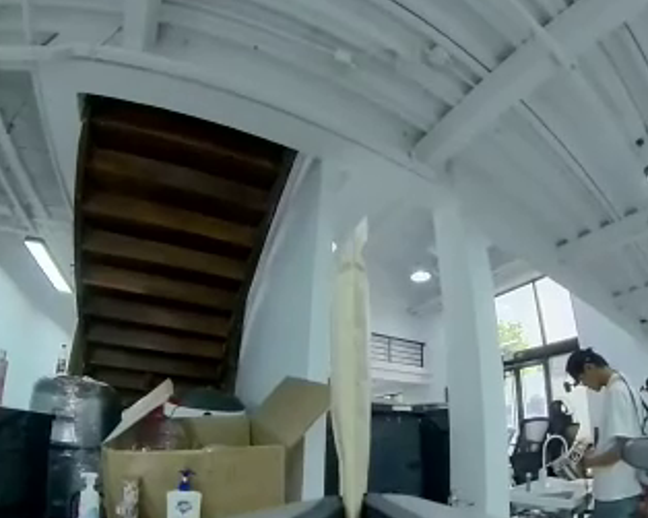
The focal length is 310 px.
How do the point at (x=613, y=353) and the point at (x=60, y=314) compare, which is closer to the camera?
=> point at (x=60, y=314)
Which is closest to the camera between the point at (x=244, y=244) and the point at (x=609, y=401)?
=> point at (x=609, y=401)
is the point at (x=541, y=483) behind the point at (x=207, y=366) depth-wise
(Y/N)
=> N.
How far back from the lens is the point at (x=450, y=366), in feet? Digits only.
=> 5.2
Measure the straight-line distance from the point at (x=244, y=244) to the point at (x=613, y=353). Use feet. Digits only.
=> 19.1
